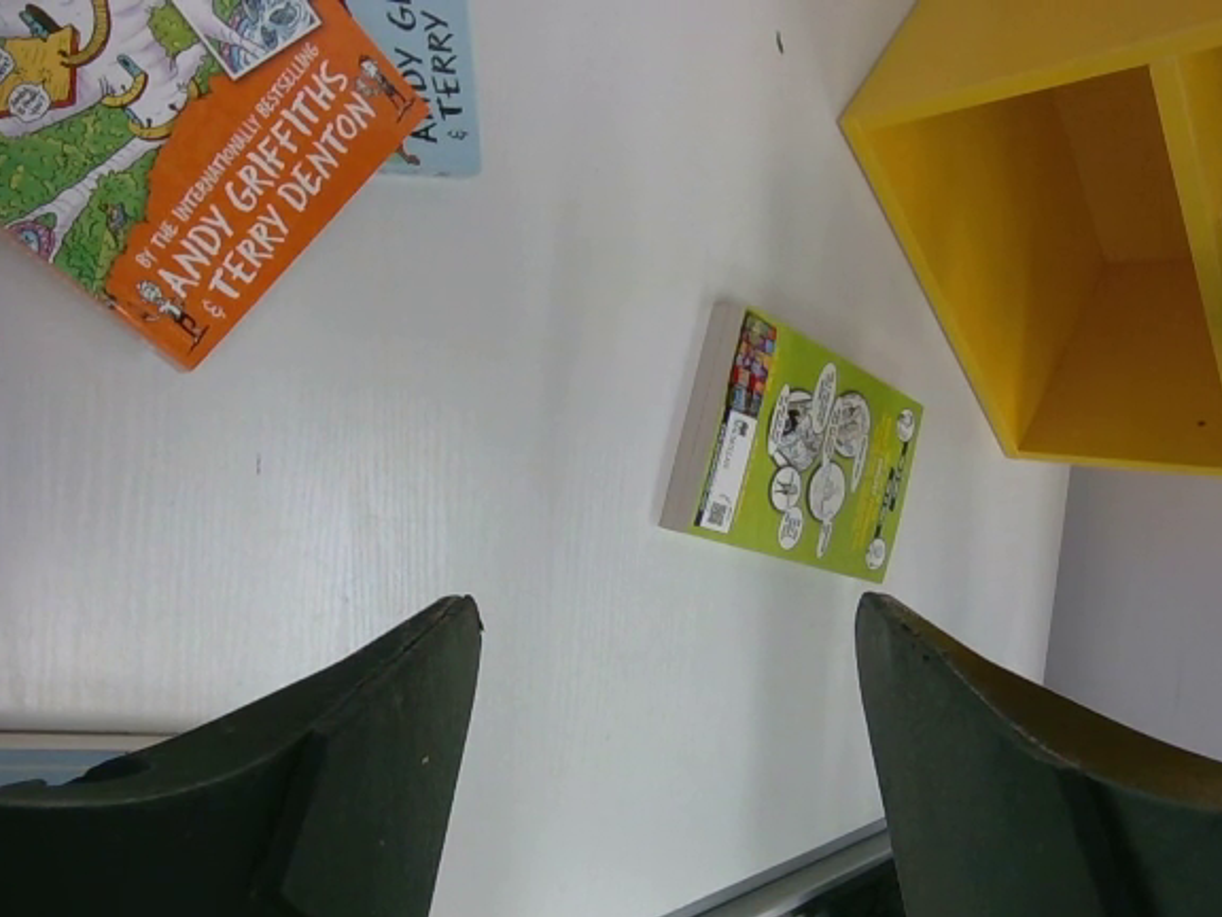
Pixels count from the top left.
Making a two-panel strip of the orange book located at x=166, y=147 and the blue book located at x=421, y=32 arranged as they are in the photo, which panel goes on the right, the orange book located at x=166, y=147 or the blue book located at x=421, y=32?
a. the orange book
b. the blue book
=> b.
Suppose the orange book located at x=166, y=147 gets towed away from the blue book located at x=421, y=32. Which side of the orange book located at x=166, y=147 is at the back, right or left?
a. right
b. left
=> a.
If the only one of the green book located at x=792, y=465 and the blue book located at x=421, y=32 left unmoved is the one nearest the lens, is the blue book located at x=421, y=32 left unmoved?
a. no
b. yes
=> b.
If this photo were rotated 180 degrees, which would then sit nearer the top edge, the green book located at x=792, y=465 or the orange book located at x=166, y=147?
a. the green book
b. the orange book
=> a.
Were the photo printed and hung upside down on a wall, which of the orange book located at x=166, y=147 or the green book located at x=792, y=465 would be seen nearer the ceiling?
a. the orange book
b. the green book
=> b.
